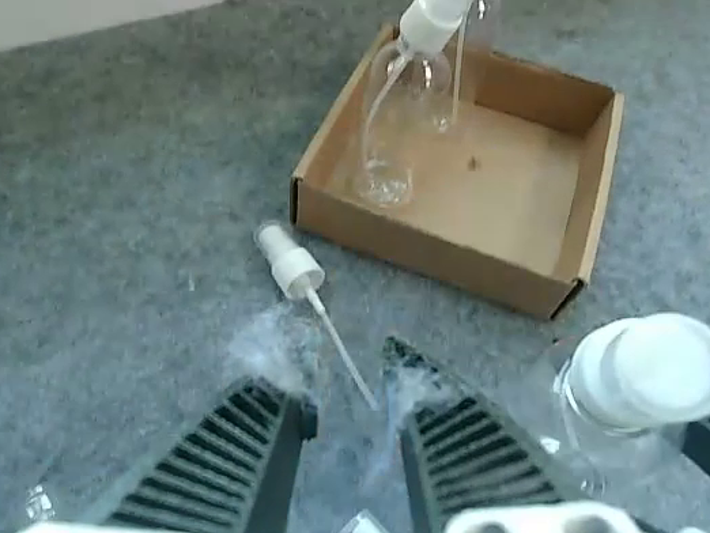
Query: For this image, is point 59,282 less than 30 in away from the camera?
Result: Yes
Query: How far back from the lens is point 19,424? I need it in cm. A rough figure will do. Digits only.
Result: 28
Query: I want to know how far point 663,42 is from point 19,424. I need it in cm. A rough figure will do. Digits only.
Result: 50
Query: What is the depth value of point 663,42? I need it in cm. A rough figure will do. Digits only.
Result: 47
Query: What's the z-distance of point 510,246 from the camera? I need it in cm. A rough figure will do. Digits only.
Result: 35
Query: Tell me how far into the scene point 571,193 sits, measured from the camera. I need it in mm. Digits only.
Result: 379
